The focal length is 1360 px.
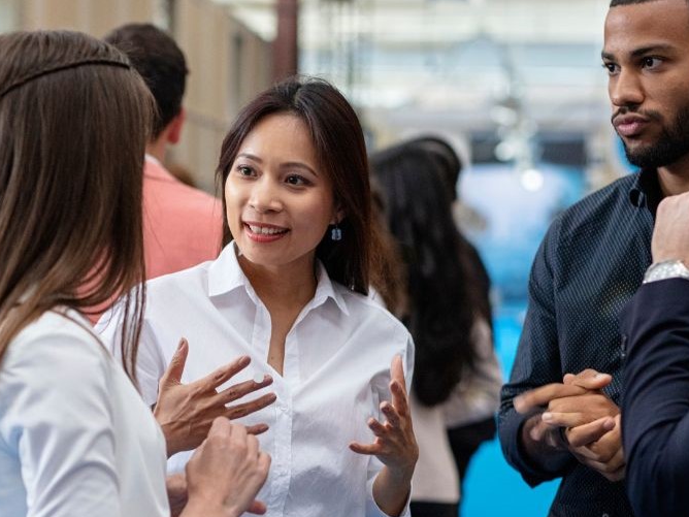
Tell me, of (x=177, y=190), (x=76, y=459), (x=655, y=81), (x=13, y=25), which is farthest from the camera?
(x=13, y=25)

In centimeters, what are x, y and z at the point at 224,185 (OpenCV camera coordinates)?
(-19, -12, 220)

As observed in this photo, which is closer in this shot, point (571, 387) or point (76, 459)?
point (76, 459)

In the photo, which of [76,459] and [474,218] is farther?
[474,218]

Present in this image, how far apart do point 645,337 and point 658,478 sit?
16 cm

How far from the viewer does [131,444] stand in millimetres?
1454

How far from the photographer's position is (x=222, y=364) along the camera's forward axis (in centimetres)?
199

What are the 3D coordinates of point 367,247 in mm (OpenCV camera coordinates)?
(38, -18, 2192)

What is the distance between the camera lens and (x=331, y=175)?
2103 mm

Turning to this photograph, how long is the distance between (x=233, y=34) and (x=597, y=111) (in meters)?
12.4

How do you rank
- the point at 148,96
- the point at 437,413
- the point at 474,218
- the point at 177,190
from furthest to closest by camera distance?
the point at 474,218 > the point at 437,413 > the point at 177,190 > the point at 148,96

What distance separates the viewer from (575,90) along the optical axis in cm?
2206

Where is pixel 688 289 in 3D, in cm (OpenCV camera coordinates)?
(37, 3, 145)

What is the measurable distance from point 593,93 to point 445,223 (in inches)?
734

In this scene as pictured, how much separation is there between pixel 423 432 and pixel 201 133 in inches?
289

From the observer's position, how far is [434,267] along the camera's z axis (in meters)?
3.79

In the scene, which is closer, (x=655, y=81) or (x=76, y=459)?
(x=76, y=459)

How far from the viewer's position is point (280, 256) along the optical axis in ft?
6.73

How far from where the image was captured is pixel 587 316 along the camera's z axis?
2.01 meters

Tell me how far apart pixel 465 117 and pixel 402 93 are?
165cm

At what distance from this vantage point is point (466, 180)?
25.5 metres

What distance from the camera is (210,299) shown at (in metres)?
2.05

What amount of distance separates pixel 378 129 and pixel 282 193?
1860cm
